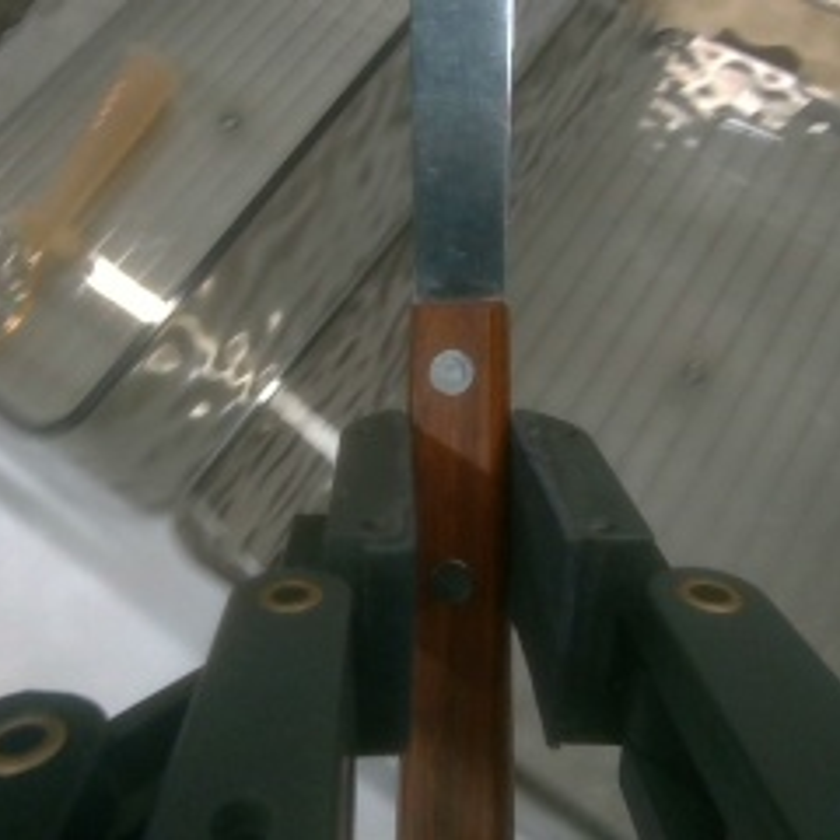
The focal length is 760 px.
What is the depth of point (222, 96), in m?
0.280
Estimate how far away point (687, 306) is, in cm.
24.2
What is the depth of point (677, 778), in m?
0.063
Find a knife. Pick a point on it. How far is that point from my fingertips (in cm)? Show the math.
Where the fingertips would meet: at (451, 464), depth ~ 11.2 cm
Knife: at (456, 761), depth ~ 8.4 cm
Forward = object depth - fingertip depth = 8.4 - 11.2 = -2.8 cm
Right of the fingertips ~ -0.2 cm
Down from the fingertips ~ 3.1 cm
Total distance = sqrt(forward**2 + right**2 + down**2) = sqrt((-2.8)**2 + (-0.2)**2 + 3.1**2) = 4.2 cm
